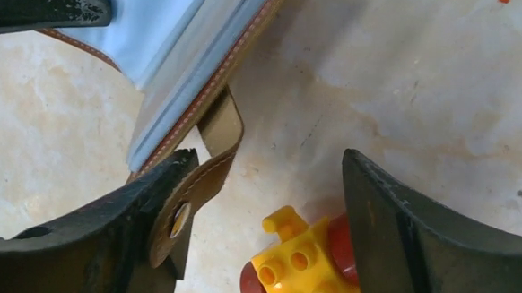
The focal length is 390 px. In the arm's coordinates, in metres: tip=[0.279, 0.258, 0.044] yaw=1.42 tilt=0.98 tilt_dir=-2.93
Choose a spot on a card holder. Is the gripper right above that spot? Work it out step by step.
Card holder: at (210, 114)
Where the gripper would land: (299, 150)
Error right in the picture ≈ -0.018 m
Error up in the picture ≈ 0.017 m
Picture right, in the arm's axes = (cos(yaw), sin(yaw)) = (cos(1.42), sin(1.42)) = (0.150, 0.989)
Picture up, in the arm's axes = (-sin(yaw), cos(yaw)) = (-0.989, 0.150)
Move = error right × picture right + error up × picture up = -0.018 × (0.150, 0.989) + 0.017 × (-0.989, 0.150) = (-0.020, -0.015) m
Goal = tip + move = (0.279, 0.258) + (-0.020, -0.015) = (0.259, 0.243) m
Distance to move = √((-0.020)² + (-0.015)²) = 0.025 m
Lined up (within 0.02 m)? 0.025 ≥ 0.02, so no
